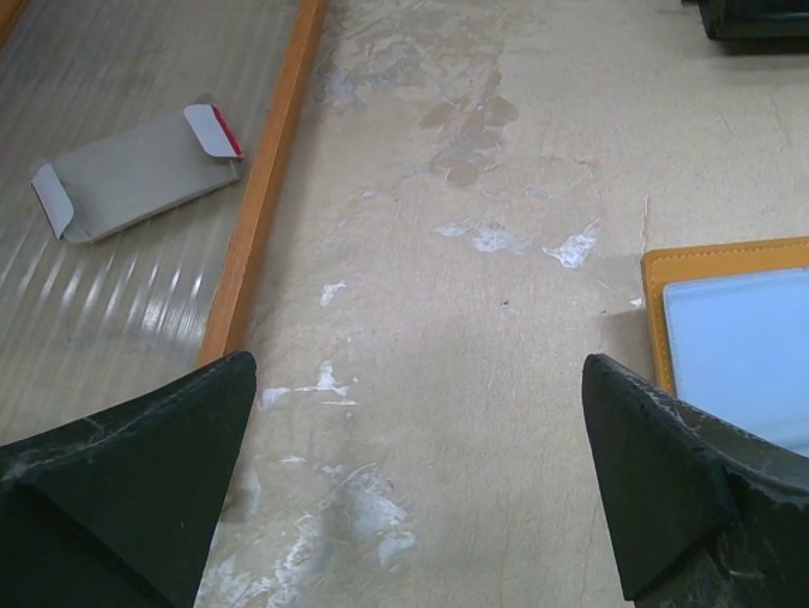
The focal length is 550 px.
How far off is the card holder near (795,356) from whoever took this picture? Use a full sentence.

The depth at the card holder near (795,356) is 19.3 centimeters.

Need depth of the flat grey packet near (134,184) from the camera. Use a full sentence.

As far as I can tell, the flat grey packet near (134,184) is 24.2 centimeters from the camera.

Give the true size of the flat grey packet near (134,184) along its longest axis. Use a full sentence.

The longest measurement of the flat grey packet near (134,184) is around 8.3 centimeters.

